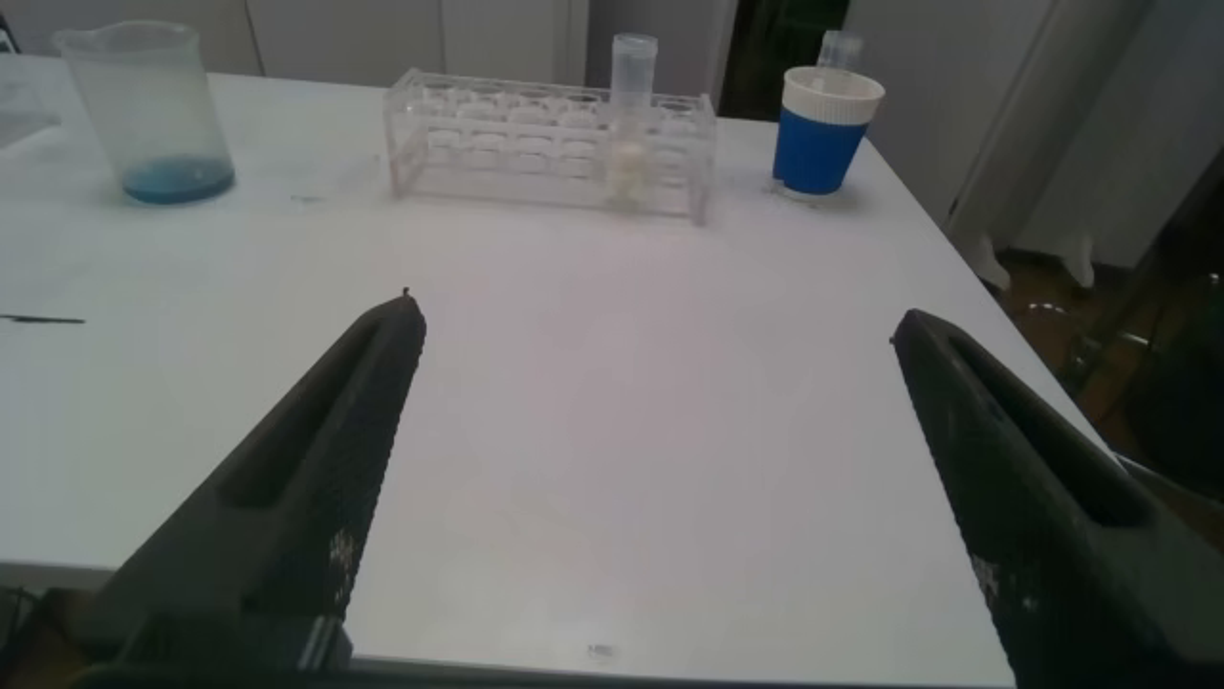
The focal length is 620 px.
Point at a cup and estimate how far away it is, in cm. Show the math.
Position in the image: (830, 96)
Endpoints: (820, 195), (836, 69)
Size in pixels = sqrt((836 - 820)^2 + (195 - 69)^2) = 127 px
Real size ≈ 9.8 cm
Depth = focal length * real size / size in pixels = 620 * 9.8 / 127 = 47.8 cm
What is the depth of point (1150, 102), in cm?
156.2
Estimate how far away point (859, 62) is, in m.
1.441
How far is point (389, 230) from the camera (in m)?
0.434
